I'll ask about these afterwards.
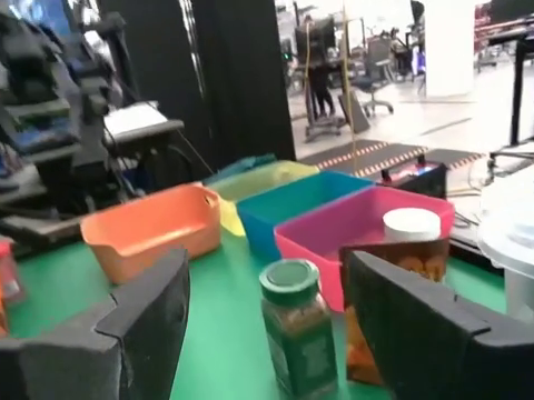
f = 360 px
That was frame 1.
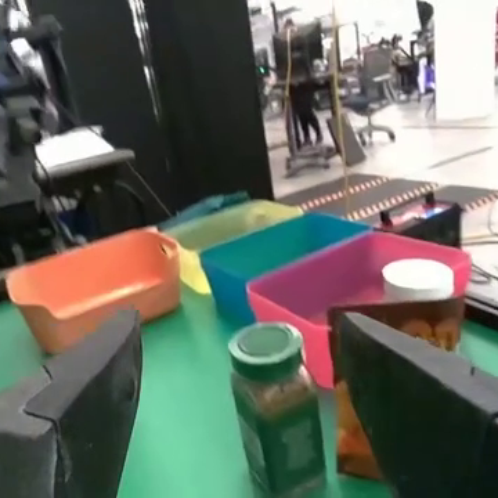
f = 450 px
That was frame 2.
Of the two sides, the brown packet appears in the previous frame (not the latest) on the right.
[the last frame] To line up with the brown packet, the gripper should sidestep right.
